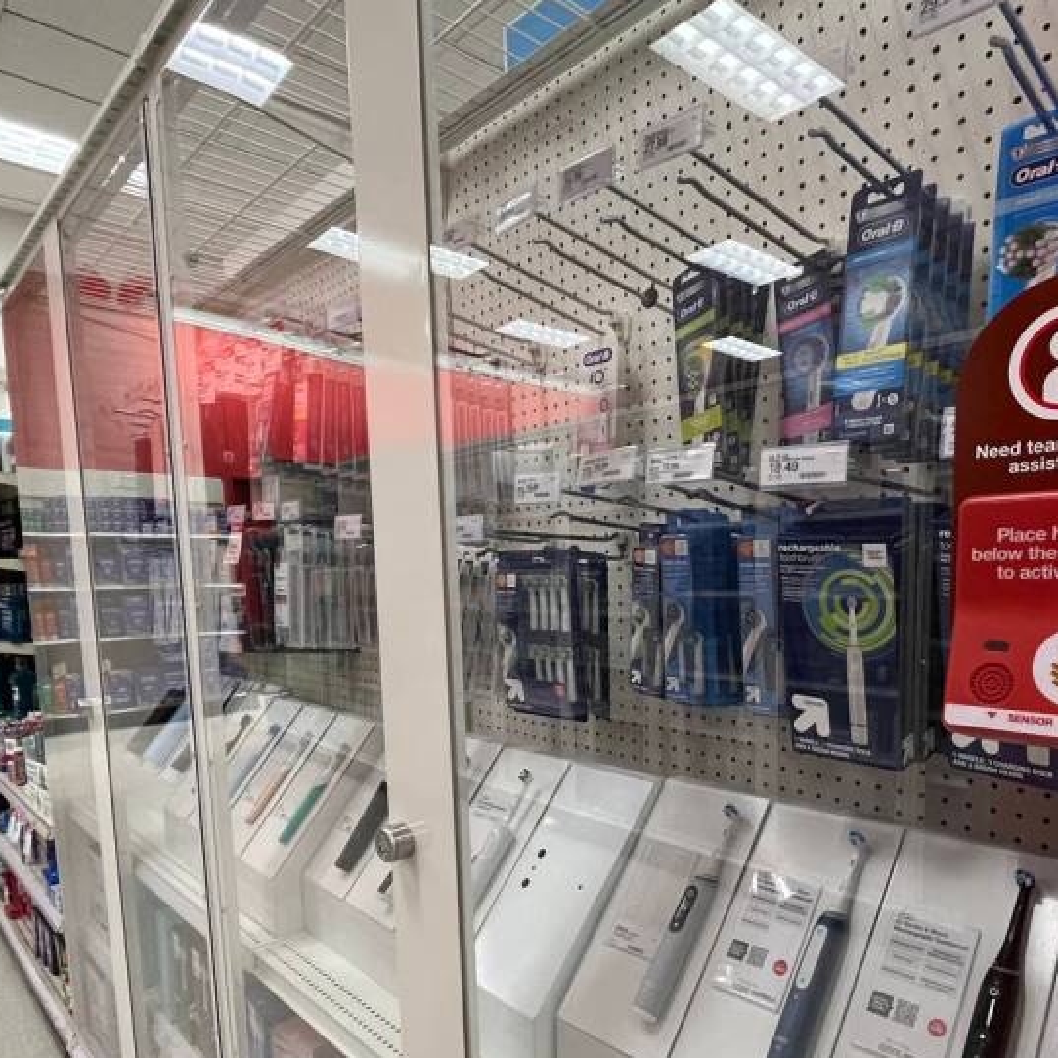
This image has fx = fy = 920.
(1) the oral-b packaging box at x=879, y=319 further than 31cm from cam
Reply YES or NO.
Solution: YES
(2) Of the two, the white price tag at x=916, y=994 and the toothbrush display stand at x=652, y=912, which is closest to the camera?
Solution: white price tag
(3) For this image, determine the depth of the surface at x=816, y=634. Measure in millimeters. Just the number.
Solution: 792
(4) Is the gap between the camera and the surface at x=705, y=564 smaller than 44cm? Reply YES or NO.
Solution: NO
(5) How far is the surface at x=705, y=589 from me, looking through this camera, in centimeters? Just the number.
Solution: 89.3
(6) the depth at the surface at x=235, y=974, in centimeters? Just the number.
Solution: 122.1
